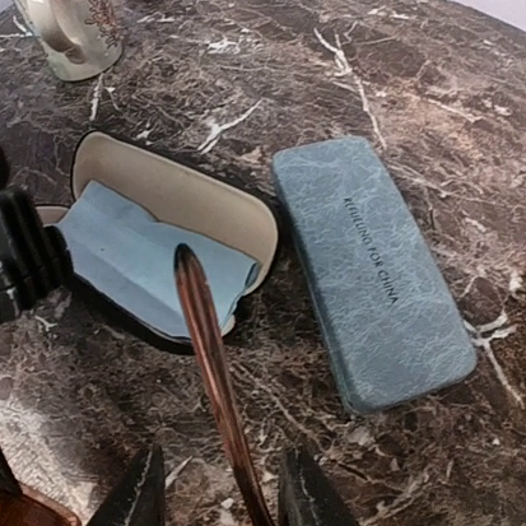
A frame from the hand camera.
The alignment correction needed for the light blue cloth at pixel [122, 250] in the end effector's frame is 6.1 cm to the left and 2.9 cm down.
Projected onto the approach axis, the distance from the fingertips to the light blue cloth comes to 17.5 cm.
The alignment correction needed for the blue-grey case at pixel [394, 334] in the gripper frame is 8.2 cm to the right and 3.5 cm down.
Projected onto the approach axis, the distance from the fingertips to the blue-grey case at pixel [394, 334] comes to 9.5 cm.
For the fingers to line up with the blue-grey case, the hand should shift 8.2 cm to the right.
